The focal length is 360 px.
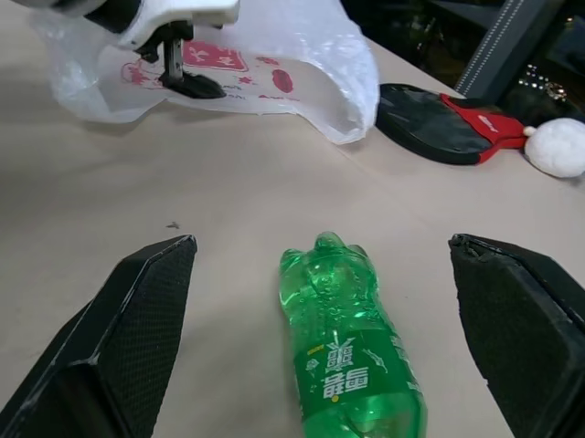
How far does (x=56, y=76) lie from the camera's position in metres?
0.265

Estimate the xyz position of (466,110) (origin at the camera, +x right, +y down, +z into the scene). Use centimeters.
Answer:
(26.2, -15.8, 52.3)

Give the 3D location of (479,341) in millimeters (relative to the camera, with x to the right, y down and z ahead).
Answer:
(45, 29, 84)

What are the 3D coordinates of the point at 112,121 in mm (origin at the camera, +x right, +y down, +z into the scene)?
(-149, -83, 306)

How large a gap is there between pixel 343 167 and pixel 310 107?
101 millimetres

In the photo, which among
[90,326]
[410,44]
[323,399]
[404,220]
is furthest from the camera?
[410,44]

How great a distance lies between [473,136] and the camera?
47.2cm

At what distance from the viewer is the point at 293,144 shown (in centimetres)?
37.8

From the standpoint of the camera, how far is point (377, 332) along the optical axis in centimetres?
17.7

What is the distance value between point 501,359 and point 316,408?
0.104m

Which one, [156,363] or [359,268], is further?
[359,268]

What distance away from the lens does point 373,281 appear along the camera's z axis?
212mm

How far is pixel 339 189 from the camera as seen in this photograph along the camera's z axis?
34.4 cm

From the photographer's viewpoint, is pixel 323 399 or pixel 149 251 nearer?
pixel 149 251

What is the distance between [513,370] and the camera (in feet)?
0.232

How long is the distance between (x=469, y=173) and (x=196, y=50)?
0.365 metres

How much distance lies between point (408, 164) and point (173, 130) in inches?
10.19

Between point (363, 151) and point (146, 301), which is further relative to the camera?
point (363, 151)

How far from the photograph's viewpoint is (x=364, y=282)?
206mm

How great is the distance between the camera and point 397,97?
49.7cm

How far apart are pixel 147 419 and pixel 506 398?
7.2 cm

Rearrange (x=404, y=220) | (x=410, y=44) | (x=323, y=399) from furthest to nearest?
(x=410, y=44), (x=404, y=220), (x=323, y=399)

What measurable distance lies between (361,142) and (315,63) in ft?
0.359
